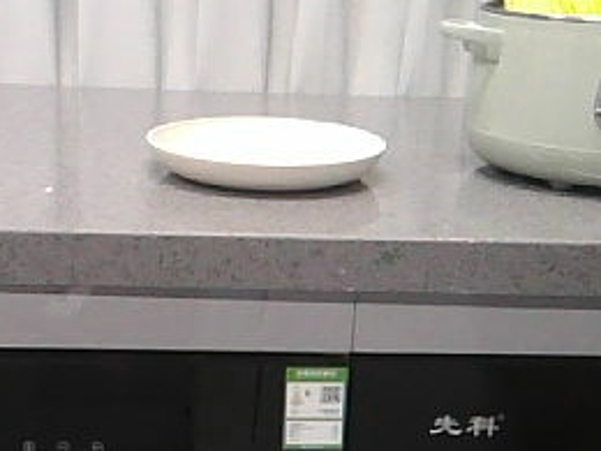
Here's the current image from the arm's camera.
what is distance of the spot at pixel (202, 392) to the camera
No need to be exact.
approx. 81 cm
what is distance of the spot at pixel (338, 204) to the camera
No need to be exact.
approx. 86 cm
what is distance of the spot at pixel (241, 89) to the camera
No need to be exact.
approx. 138 cm
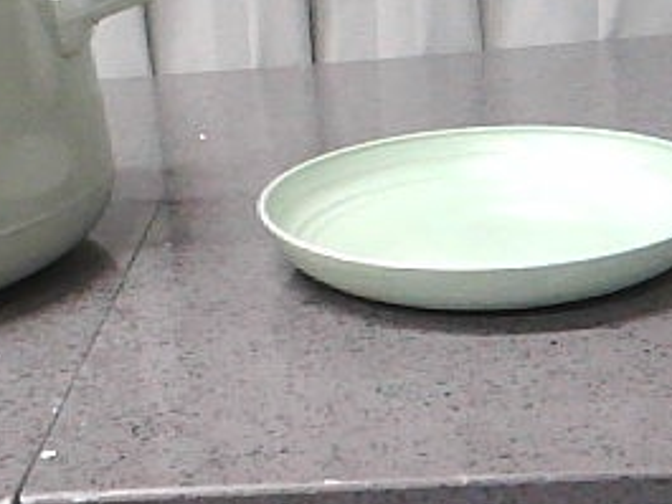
what is distance of the light green plate seen at (493, 214) to the camera
No need to be exact.
approx. 57 cm
what is distance of the spot at pixel (262, 77) to the camera
No need to be exact.
approx. 94 cm
what is distance of the spot at pixel (447, 282) to the camera
No need to be exact.
approx. 46 cm
